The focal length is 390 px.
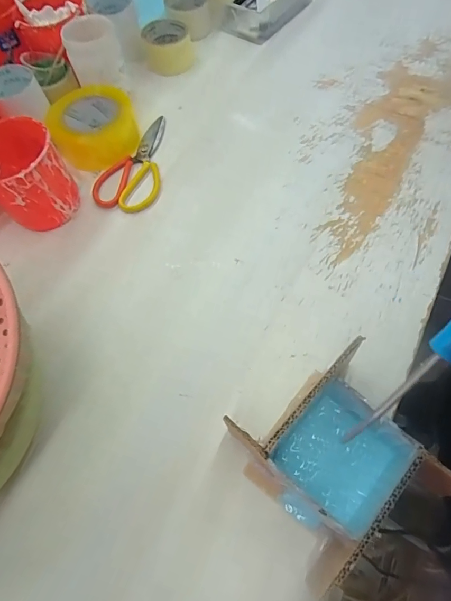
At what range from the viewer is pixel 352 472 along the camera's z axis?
375 mm

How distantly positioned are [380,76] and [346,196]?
289mm

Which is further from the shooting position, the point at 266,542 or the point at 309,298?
the point at 309,298

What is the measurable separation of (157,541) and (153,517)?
24 mm

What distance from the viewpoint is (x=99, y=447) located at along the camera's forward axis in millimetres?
467

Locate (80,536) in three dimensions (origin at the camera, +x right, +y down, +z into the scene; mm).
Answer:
(-149, 245, 414)

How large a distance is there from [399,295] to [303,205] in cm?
18.8

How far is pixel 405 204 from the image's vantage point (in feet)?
1.83

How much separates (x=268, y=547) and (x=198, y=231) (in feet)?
1.30

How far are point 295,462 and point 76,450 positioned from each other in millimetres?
252

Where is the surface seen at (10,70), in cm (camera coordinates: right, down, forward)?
(-33.4, -35.9, 62.5)

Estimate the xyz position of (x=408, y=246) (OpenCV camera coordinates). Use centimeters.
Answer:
(24.9, -7.3, 52.1)

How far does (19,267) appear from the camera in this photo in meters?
0.56

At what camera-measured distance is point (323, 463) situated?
38.5 cm

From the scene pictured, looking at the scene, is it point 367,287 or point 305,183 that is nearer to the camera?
point 367,287

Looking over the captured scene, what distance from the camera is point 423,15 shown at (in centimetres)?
90.5

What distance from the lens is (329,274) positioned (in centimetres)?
51.5

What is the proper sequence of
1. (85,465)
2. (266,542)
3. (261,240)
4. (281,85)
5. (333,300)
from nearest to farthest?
(266,542)
(85,465)
(333,300)
(261,240)
(281,85)

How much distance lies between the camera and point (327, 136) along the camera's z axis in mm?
633

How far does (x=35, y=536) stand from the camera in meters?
0.41

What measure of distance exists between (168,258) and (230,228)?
9.8cm

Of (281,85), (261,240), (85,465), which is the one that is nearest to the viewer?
(85,465)
